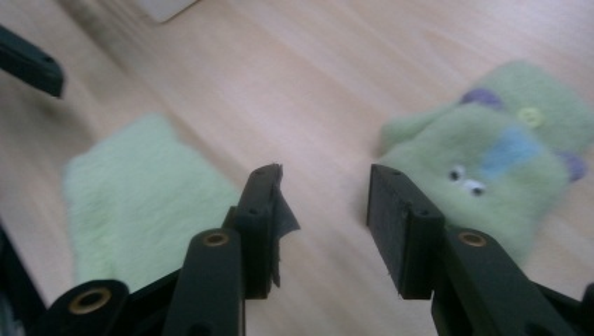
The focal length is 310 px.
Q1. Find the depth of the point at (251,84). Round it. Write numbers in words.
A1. nineteen centimetres

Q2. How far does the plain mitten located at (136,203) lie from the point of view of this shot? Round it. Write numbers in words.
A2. fourteen centimetres

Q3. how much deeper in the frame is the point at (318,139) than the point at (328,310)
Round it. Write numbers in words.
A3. three centimetres

